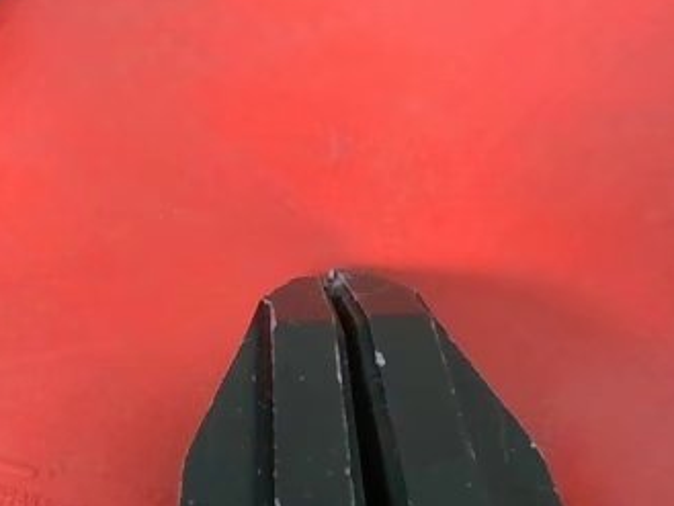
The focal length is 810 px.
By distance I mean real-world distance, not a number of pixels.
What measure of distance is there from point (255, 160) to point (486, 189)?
0.033 m

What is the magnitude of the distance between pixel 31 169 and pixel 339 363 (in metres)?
0.070

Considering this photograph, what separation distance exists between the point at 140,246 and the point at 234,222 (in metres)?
0.014

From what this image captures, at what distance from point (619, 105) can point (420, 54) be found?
0.093ft

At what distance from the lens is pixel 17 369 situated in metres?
0.112

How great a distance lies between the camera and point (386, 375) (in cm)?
7.4

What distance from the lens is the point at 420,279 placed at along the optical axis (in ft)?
0.358

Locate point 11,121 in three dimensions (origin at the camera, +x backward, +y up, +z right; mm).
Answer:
(-124, 21, -52)

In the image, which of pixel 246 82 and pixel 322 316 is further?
pixel 246 82

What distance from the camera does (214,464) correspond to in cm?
6.7

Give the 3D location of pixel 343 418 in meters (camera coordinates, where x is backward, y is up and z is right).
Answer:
(-0.070, -0.014, 0.000)

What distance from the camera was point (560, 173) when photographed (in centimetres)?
11.2

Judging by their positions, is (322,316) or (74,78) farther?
(74,78)

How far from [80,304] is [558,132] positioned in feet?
0.234

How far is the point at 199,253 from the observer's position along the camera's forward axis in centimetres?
11.5

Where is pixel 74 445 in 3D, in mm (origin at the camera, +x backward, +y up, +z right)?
(-108, -26, -36)

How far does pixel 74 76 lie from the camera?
0.410 feet

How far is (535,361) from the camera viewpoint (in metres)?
0.102

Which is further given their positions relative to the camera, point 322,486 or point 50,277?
point 50,277

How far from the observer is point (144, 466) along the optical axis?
105mm

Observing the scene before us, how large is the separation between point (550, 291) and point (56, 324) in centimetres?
6.8
